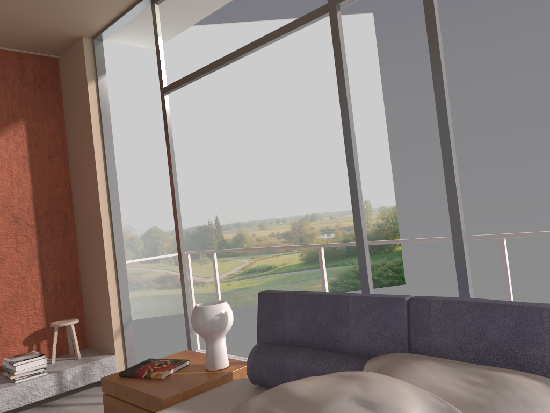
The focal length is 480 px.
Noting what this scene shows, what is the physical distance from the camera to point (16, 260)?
4.29m

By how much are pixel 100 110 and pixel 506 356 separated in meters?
3.92

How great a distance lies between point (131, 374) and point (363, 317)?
1332mm

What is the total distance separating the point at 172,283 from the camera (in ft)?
68.5

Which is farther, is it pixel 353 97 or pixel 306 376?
pixel 353 97

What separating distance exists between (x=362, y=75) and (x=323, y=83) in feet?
6.28

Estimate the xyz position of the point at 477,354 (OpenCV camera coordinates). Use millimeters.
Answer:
(679, 494, 1596)

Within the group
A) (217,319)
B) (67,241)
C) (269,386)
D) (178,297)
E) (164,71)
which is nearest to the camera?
(269,386)

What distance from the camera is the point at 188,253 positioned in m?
4.86

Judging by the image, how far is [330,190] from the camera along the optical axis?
71.2 ft

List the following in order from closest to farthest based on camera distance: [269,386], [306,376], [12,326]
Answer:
[306,376]
[269,386]
[12,326]

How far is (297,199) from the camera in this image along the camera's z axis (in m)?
21.6

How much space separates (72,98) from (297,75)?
1817cm

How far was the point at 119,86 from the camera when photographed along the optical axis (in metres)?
21.0

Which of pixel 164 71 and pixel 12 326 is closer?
pixel 164 71

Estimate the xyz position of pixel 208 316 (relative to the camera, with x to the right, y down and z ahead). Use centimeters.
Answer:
(-34, 56, 243)

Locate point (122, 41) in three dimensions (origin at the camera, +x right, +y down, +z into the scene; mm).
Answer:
(-1456, -1574, 4555)

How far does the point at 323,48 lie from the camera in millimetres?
21933

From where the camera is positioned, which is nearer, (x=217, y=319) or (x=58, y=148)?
(x=217, y=319)

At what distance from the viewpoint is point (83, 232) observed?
4561 millimetres

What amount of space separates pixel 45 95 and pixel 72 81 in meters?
0.32

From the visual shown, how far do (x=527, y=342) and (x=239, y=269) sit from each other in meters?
20.0

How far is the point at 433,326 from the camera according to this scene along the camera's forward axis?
1.72 meters
